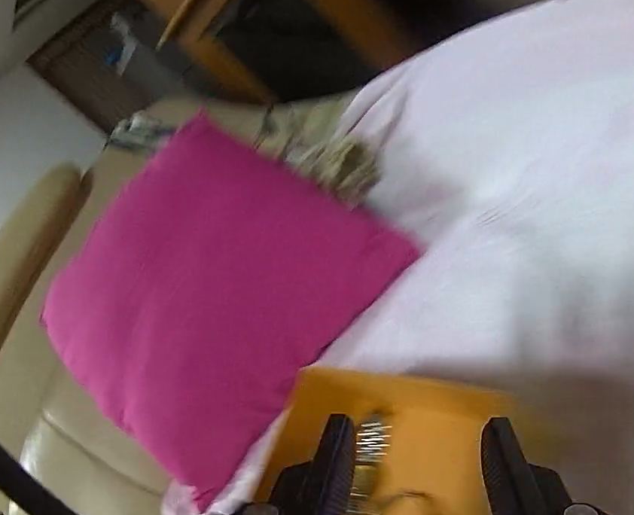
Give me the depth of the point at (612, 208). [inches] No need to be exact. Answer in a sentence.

Seen from the camera, the point at (612, 208) lies at a depth of 11 in.

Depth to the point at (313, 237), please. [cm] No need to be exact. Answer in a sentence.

The range from the camera to the point at (313, 237) is 48 cm.

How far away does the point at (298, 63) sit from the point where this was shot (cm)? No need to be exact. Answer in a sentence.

The point at (298, 63) sits 88 cm from the camera.

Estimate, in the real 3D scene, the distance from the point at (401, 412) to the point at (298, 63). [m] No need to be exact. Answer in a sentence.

The distance of the point at (401, 412) from the point at (298, 63) is about 0.77 m.

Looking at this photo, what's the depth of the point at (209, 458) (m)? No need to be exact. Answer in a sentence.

The distance from the camera to the point at (209, 458) is 0.45 m.

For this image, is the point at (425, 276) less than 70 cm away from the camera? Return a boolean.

True

